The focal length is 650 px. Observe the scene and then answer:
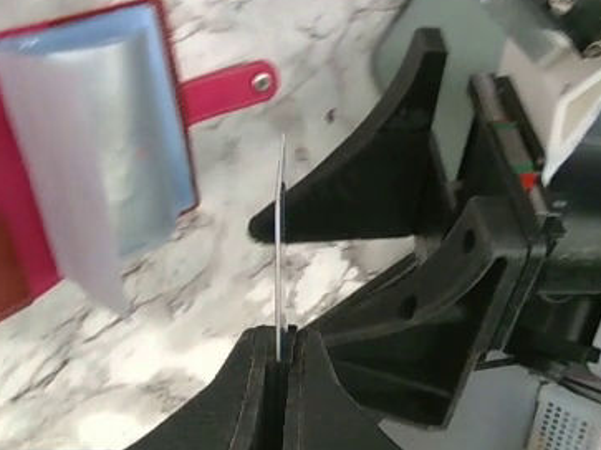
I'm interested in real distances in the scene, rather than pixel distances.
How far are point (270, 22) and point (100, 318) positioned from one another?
0.581ft

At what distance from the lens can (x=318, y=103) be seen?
400 mm

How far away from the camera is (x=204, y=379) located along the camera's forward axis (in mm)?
382

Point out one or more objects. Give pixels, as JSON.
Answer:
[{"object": "thin card", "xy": [278, 229]}]

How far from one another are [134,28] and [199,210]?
10.3cm

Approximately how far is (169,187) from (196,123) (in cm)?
4.8

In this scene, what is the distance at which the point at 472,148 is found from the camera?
0.756 ft

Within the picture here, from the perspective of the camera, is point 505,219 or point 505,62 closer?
point 505,219

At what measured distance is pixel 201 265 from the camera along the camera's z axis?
35.6 cm

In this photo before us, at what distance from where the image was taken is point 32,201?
0.26m

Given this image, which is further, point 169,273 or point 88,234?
point 169,273

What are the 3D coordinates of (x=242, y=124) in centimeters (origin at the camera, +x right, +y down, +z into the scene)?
(-3.1, -5.4, 35.4)

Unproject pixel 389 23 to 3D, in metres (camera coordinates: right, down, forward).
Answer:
(0.059, -0.133, 0.436)

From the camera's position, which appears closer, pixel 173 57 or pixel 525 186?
pixel 525 186

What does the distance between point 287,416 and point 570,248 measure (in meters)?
0.17

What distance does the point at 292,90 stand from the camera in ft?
1.24

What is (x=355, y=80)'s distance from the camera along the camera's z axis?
423mm

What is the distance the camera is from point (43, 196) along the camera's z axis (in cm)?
26.1
